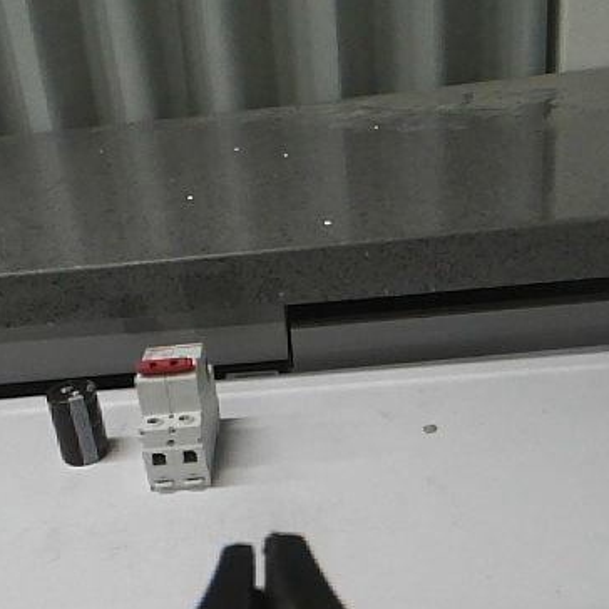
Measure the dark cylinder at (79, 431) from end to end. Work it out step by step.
Physical size ≈ 5.2 cm
Edge pixels: (68, 381), (87, 464)
Apparent size = sqrt((87 - 68)^2 + (464 - 381)^2) = 85 px
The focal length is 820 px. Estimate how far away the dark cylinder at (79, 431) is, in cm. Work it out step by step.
Depth = focal length * physical size / apparent size = 820 * 5.2 / 85 = 50.2 cm
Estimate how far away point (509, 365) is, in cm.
55.3
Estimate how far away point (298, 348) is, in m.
0.587
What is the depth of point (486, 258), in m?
0.521
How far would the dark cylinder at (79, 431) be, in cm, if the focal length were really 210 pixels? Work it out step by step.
Depth = focal length * physical size / apparent size = 210 * 5.2 / 85 = 12.8 cm
